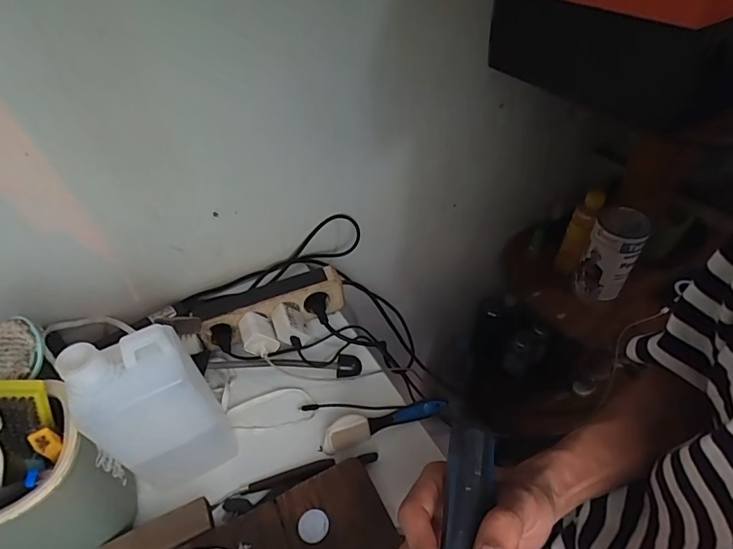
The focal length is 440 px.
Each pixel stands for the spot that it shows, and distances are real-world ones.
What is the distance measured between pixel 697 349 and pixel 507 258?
81.7cm

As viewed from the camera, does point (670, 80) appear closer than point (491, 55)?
No

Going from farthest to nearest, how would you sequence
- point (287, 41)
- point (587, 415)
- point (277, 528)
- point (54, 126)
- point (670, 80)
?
1. point (587, 415)
2. point (670, 80)
3. point (287, 41)
4. point (54, 126)
5. point (277, 528)

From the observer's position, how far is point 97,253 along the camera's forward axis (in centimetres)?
56.6

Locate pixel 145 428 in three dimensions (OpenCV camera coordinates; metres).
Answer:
(-0.186, 0.130, 0.371)

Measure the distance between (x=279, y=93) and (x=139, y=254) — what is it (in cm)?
30.3

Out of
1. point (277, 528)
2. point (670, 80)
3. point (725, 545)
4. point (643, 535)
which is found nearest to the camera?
point (725, 545)

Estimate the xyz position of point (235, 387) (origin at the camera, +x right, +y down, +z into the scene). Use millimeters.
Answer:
(-163, 141, 550)

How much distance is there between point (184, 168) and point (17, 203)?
0.589ft

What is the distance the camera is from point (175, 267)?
0.631m

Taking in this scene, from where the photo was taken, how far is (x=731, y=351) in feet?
0.960

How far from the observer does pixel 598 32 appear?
0.691 meters

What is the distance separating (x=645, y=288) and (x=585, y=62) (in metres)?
0.450

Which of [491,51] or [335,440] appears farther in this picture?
[491,51]

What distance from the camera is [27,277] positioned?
54.0cm

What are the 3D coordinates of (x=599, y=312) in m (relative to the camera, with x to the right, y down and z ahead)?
(0.451, 0.073, 0.853)

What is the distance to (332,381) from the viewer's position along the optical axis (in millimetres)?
536

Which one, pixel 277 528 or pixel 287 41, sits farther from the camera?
pixel 287 41

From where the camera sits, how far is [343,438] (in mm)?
482

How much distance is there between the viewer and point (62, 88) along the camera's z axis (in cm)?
46.1

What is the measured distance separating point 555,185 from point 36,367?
1023 mm

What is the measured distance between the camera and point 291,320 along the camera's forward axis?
56.0cm

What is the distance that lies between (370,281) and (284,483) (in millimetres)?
676
